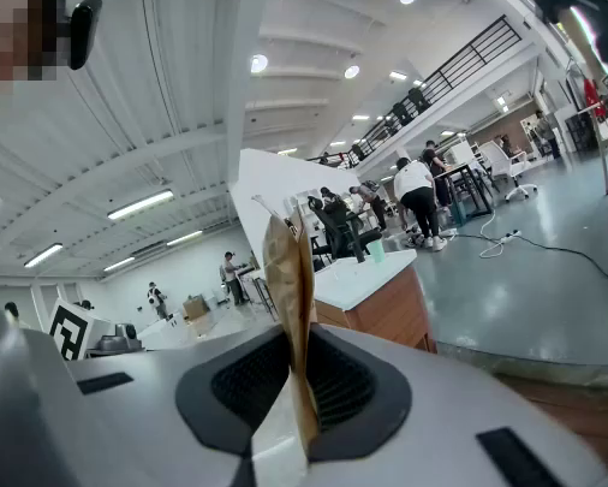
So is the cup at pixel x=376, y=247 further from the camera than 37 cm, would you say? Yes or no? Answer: yes
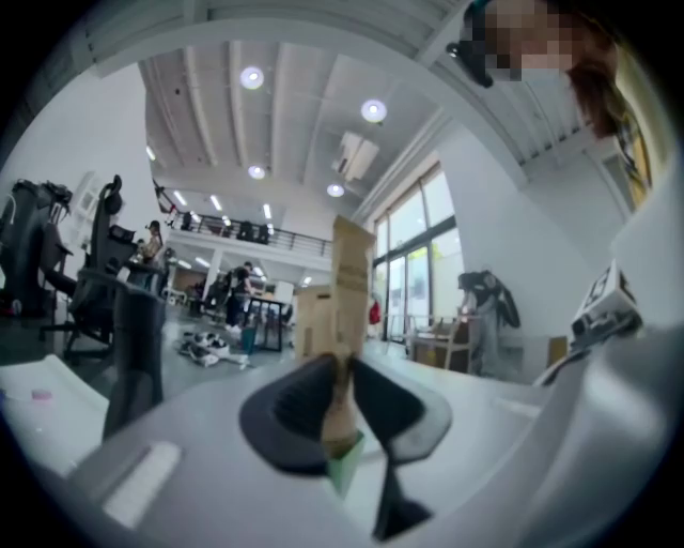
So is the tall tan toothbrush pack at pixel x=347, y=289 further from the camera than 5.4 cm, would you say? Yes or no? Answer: yes
